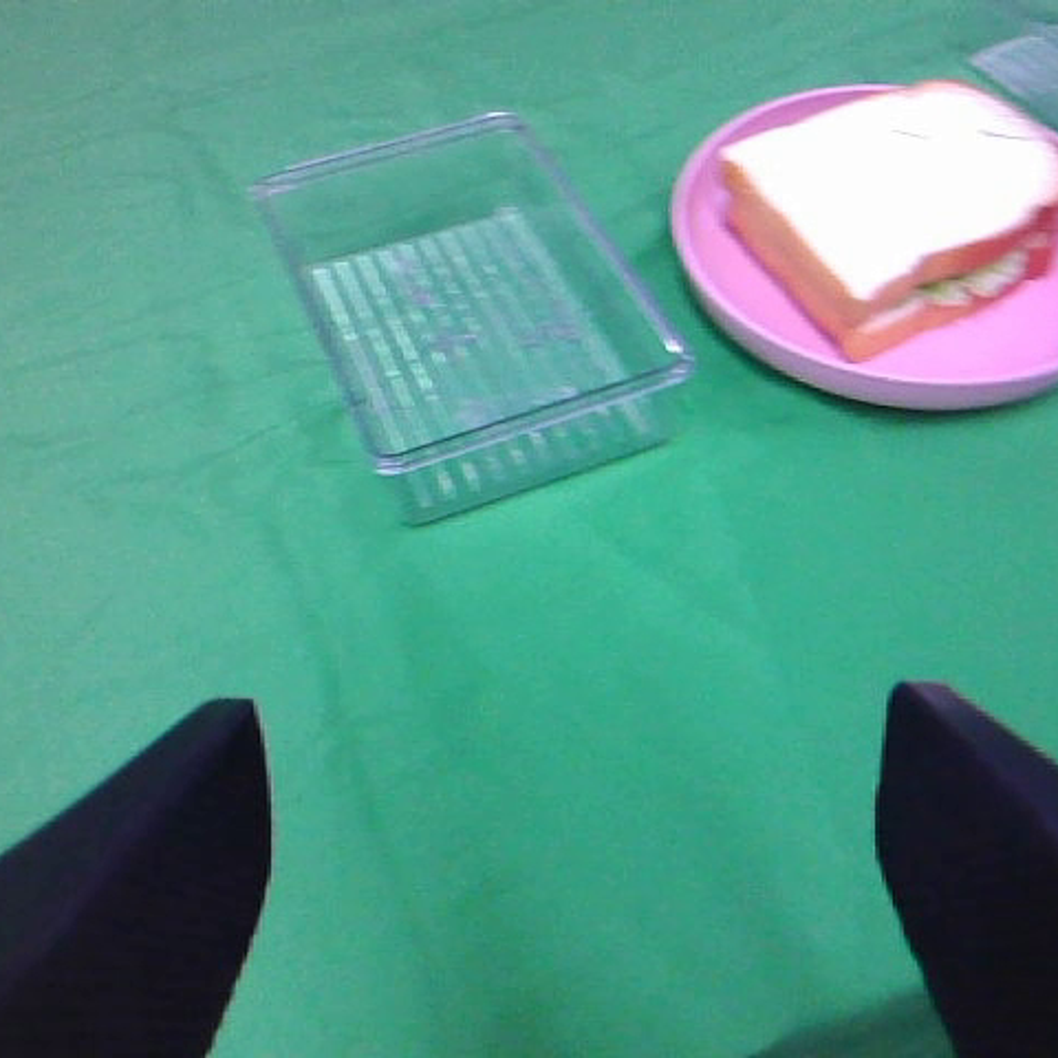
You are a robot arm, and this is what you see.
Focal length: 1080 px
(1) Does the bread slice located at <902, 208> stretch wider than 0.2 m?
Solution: No.
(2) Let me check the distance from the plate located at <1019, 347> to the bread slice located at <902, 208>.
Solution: About 0.080 m.
